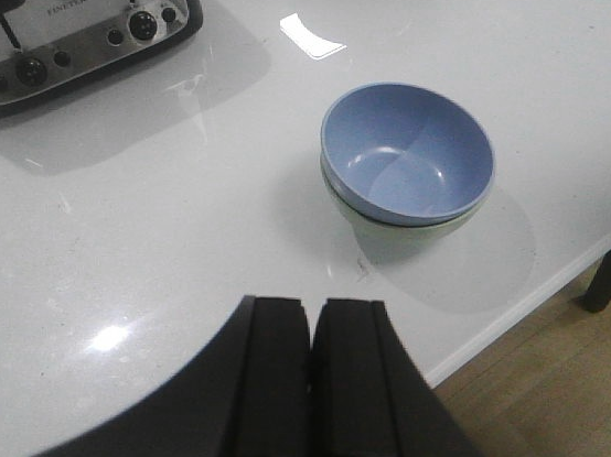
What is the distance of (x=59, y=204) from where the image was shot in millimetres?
486

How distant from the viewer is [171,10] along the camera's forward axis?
1.834ft

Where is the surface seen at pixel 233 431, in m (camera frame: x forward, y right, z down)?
(0.076, -0.010, 0.028)

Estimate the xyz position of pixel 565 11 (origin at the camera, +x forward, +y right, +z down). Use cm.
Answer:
(60.6, 29.4, -24.6)

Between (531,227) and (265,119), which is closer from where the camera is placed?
(531,227)

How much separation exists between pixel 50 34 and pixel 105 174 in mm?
143

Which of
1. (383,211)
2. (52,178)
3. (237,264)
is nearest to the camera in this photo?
(383,211)

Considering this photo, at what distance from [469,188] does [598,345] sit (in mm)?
1006

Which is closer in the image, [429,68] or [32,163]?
[32,163]

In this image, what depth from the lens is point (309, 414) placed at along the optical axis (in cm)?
9.1

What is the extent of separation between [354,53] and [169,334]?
0.358 m

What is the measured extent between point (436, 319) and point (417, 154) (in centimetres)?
14.6

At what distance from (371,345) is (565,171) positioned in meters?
0.441

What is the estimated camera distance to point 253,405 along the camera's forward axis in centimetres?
8.2

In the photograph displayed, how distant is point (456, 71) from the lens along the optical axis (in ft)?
1.835

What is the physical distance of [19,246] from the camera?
1.516 ft

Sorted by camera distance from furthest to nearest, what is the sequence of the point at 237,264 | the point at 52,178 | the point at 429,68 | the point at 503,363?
the point at 503,363 → the point at 429,68 → the point at 52,178 → the point at 237,264

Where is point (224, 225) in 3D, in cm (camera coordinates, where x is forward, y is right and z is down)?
(46.2, -6.9, -0.3)

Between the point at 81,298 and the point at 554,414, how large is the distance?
1.049m

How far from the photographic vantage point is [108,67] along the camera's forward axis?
1.829 ft

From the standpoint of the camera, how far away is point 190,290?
0.429m

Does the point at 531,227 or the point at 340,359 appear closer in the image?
the point at 340,359

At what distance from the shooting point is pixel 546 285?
0.414 metres
